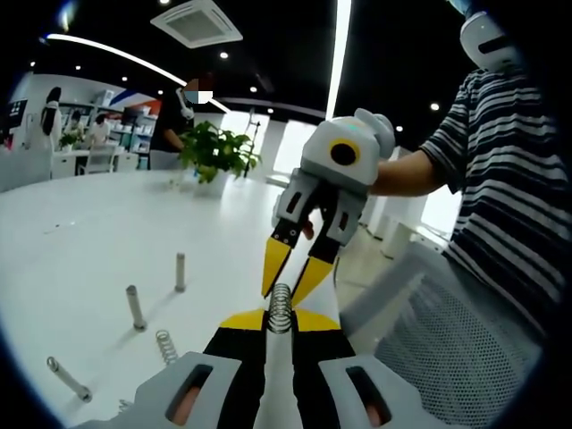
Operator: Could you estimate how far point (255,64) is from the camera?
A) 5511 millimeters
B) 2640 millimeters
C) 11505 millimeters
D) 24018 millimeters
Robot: B)
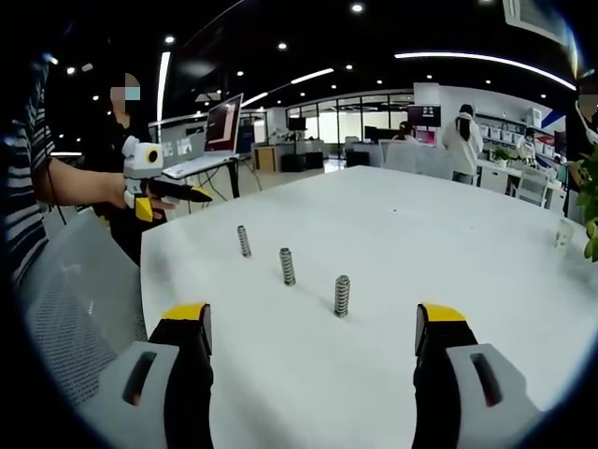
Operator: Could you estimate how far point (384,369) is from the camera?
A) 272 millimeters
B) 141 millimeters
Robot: B)
